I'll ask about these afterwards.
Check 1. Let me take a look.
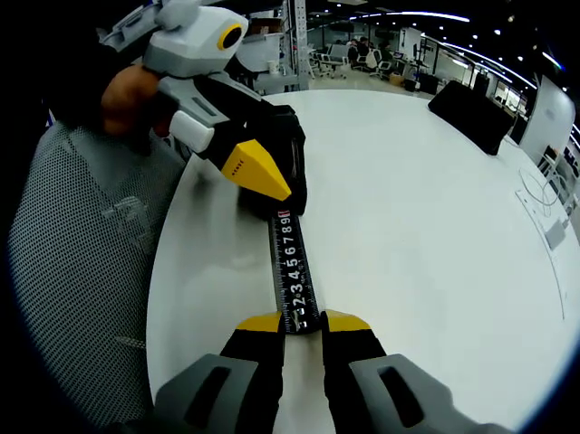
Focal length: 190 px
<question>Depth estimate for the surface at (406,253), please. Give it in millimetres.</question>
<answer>144 millimeters</answer>
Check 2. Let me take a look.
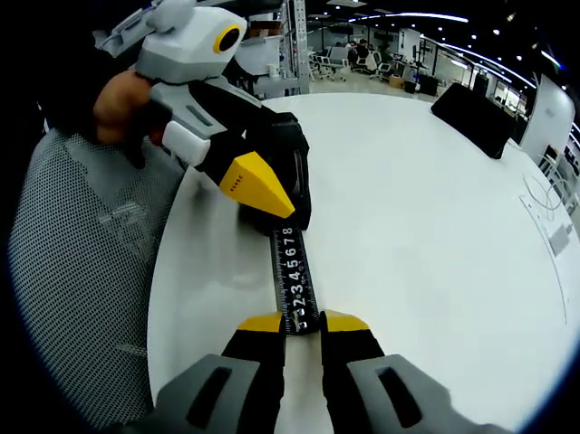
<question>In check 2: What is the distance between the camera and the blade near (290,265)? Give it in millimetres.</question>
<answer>133 millimeters</answer>
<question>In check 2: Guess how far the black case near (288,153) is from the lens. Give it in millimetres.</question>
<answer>126 millimeters</answer>
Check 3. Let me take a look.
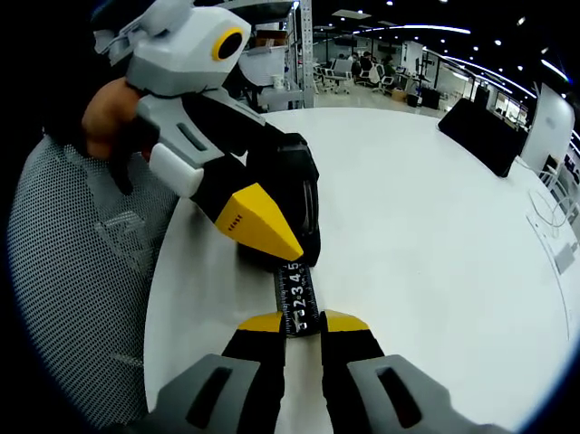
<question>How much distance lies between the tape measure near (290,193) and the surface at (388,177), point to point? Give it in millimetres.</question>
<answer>167 millimeters</answer>
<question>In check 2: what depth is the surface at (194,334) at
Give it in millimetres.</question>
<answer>114 millimeters</answer>
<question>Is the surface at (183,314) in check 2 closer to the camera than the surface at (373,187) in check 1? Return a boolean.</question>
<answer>true</answer>
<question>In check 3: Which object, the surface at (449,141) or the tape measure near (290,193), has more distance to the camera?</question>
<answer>the surface at (449,141)</answer>
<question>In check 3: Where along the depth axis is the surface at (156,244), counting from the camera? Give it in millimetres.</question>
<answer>183 millimeters</answer>
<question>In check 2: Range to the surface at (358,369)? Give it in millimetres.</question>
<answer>51 millimeters</answer>
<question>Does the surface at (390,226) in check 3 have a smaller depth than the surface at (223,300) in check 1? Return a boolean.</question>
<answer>false</answer>
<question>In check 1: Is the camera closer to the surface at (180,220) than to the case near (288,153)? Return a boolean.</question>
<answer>false</answer>
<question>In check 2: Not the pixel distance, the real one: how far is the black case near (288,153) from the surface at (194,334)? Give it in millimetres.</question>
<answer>153 millimeters</answer>
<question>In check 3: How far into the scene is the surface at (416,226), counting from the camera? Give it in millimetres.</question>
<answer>168 millimeters</answer>
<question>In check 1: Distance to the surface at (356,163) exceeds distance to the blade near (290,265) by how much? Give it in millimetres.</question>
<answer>83 millimeters</answer>
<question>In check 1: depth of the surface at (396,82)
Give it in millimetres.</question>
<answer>2964 millimeters</answer>
